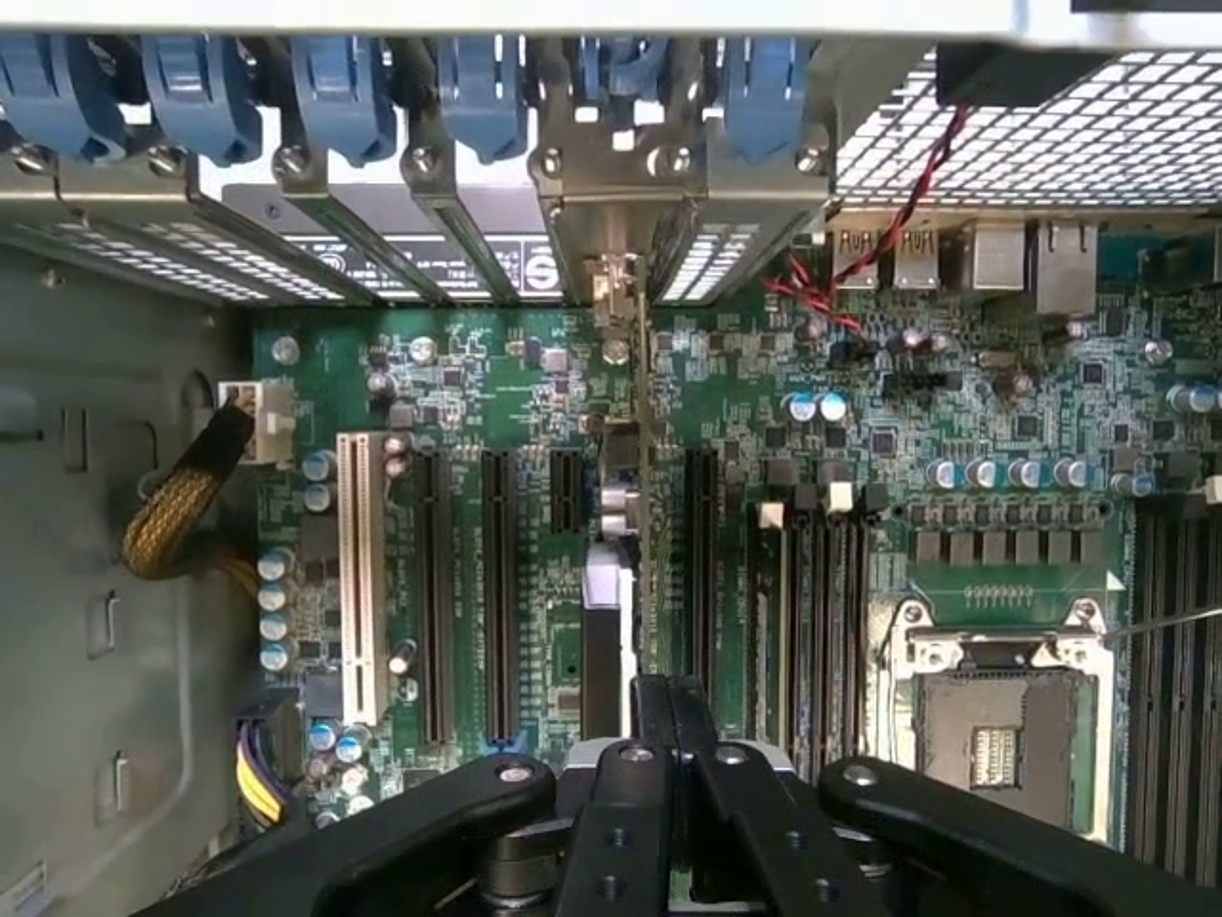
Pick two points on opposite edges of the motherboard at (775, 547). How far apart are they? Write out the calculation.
Real size ≈ 27.1 cm
Opposite edges: (261, 558), (1135, 540)
Size in the image = √((1135 − 261)² + (558 − 540)²) = 874 px
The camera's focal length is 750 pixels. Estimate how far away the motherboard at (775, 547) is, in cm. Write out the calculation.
Distance from the camera = focal length × real size ÷ size in the image = 750 × 27.1 ÷ 874 = 23.3 cm
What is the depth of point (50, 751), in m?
0.154
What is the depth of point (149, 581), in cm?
18.8
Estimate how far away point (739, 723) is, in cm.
23.4
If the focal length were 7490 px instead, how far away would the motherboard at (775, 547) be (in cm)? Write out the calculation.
Distance from the camera = focal length × real size ÷ size in the image = 7490 × 27.1 ÷ 874 = 232.2 cm
